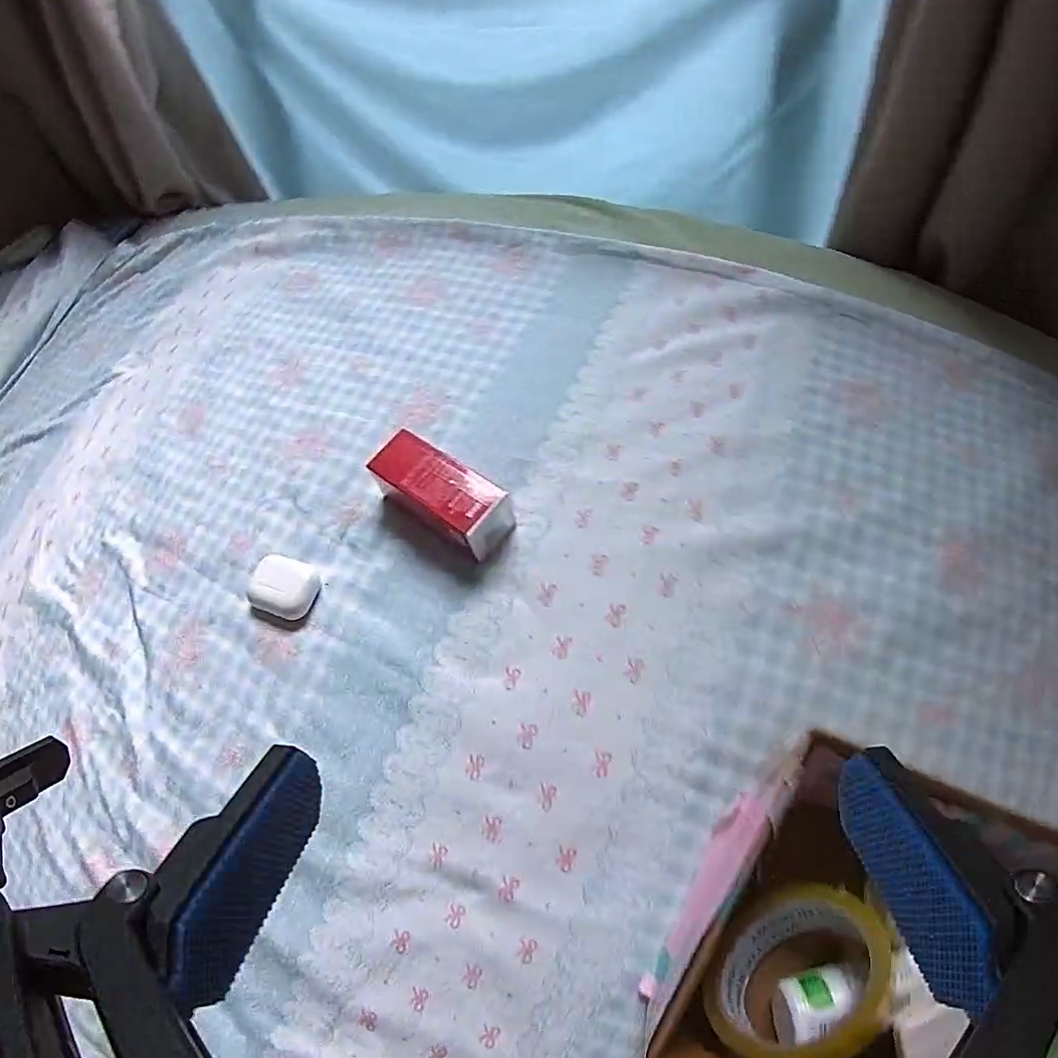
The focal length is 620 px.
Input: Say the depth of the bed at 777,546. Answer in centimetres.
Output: 40.9 centimetres
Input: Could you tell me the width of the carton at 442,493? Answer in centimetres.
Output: 4.8 centimetres
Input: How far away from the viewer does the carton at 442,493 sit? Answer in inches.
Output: 16.1 inches
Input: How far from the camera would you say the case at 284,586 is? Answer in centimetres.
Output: 41.4 centimetres
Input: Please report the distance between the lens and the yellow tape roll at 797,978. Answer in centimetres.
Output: 25.8 centimetres
